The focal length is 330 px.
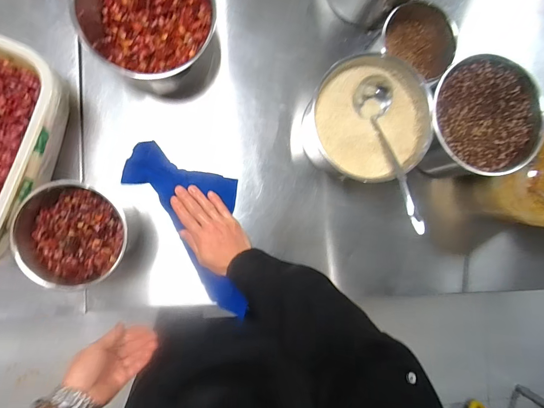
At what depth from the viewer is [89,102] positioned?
563 mm

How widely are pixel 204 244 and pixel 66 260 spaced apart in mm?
209

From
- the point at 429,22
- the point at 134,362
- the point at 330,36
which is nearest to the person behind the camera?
the point at 134,362

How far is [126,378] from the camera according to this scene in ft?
1.635

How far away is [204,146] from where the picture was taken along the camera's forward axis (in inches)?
24.61

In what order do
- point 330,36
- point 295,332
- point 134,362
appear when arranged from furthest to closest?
point 330,36 > point 134,362 > point 295,332

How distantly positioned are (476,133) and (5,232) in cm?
75.6

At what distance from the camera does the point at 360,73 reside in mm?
533

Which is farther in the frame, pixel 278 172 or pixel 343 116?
pixel 278 172

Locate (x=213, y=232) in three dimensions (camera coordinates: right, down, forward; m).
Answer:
(-0.100, 0.049, 0.552)

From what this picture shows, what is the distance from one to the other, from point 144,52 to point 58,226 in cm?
31.2

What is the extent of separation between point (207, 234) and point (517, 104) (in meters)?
0.581

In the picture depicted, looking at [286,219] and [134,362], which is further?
[286,219]

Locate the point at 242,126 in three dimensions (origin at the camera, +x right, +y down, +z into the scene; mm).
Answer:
(-55, -147, 617)

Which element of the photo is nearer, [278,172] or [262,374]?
[262,374]

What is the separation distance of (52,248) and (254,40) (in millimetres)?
493

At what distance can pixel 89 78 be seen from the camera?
560 millimetres

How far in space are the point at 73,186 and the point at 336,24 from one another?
0.569 meters

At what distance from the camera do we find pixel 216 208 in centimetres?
57.6

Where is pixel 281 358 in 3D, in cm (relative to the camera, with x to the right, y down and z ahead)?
(1.3, 21.7, 45.9)

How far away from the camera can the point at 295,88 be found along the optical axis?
0.611 m

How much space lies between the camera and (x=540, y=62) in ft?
2.453

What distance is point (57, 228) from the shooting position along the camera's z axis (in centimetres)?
50.1
